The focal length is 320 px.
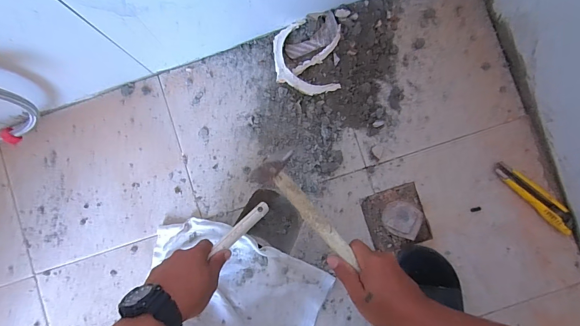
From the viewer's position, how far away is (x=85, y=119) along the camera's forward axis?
56.8 cm

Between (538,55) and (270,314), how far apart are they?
61.9cm

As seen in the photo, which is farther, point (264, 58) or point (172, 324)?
point (264, 58)

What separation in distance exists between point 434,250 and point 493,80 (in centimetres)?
33.0

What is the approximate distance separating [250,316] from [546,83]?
0.626m

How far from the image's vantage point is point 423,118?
1.898ft

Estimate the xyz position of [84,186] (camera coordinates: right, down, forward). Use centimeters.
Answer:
(-36.1, 4.2, 56.0)

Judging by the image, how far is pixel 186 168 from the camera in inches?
22.13

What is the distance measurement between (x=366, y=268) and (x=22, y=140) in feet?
1.995

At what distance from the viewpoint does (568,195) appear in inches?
21.81

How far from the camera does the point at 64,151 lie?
0.568 m

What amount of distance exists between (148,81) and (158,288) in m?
0.366

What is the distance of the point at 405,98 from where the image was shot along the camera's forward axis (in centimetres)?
57.9

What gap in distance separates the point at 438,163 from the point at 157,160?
0.492 meters

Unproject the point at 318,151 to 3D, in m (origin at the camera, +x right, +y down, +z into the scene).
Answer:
(0.049, -0.020, 0.563)

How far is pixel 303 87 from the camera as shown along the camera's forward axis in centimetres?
54.9

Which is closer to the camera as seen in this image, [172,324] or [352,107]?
[172,324]

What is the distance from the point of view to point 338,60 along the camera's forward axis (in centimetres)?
56.1

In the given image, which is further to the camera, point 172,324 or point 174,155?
point 174,155

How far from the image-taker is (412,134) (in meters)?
0.574

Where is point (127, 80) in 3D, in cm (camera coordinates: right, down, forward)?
(-28.3, -14.3, 55.7)
